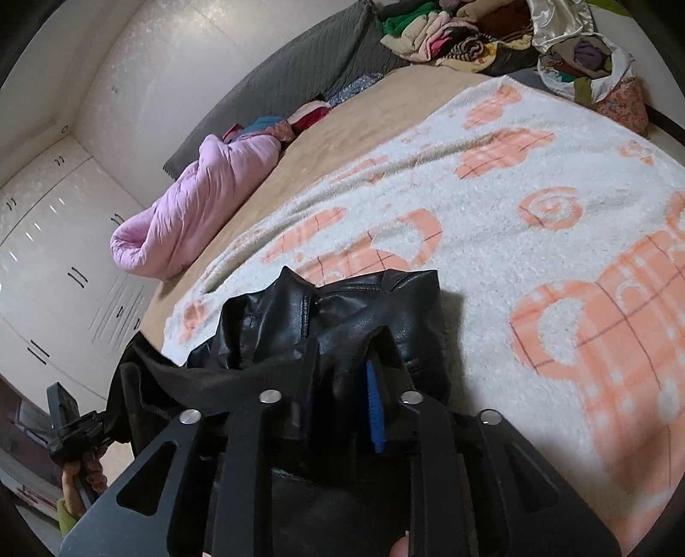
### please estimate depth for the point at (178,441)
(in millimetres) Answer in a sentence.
In camera coordinates, the point at (178,441) has a depth of 54 mm.

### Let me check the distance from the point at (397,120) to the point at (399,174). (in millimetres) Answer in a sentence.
The point at (397,120) and the point at (399,174) sit about 306 mm from each other.

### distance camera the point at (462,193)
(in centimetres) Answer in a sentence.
The distance from the camera to the point at (462,193) is 25.7 cm.

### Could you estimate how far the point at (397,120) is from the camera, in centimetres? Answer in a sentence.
In camera coordinates, the point at (397,120) has a depth of 55.0 cm.

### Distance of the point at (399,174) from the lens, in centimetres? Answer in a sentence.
The distance from the camera to the point at (399,174) is 36.5 cm.

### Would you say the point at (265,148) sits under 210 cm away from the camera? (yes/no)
yes

